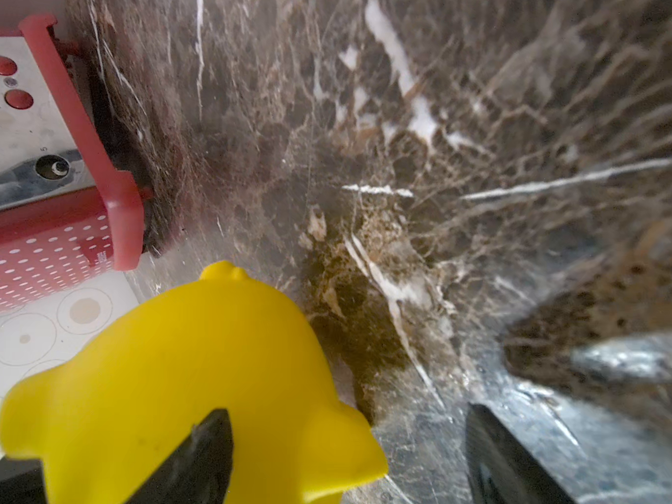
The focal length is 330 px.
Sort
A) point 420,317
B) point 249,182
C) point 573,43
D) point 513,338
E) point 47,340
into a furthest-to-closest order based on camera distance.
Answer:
point 47,340
point 249,182
point 420,317
point 513,338
point 573,43

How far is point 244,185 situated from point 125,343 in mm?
87

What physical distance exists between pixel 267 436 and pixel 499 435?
0.070 meters

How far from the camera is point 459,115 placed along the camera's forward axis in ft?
0.255

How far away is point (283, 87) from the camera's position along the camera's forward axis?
0.400ft

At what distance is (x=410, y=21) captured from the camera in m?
0.078

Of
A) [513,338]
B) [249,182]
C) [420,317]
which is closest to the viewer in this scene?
[513,338]

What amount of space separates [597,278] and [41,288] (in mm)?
489

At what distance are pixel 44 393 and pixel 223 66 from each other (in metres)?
0.136

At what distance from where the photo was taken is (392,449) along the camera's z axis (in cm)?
16.9

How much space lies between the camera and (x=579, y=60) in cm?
5.8

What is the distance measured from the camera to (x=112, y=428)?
0.360ft

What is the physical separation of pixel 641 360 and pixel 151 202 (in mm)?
379

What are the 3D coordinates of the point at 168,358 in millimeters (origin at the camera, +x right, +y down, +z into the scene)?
(-57, 34, 117)

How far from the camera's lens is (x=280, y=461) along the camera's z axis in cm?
10.9

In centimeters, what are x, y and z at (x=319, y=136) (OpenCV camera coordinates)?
(-0.6, -3.9, 11.8)

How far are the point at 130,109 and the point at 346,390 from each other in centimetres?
26.4

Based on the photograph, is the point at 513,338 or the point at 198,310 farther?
the point at 198,310

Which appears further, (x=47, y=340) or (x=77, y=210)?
(x=47, y=340)

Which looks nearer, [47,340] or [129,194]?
[129,194]

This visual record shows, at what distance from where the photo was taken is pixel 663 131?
0.053 m

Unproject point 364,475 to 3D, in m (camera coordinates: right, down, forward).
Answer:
(0.010, 0.068, 0.111)

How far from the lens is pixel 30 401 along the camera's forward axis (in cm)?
12.2
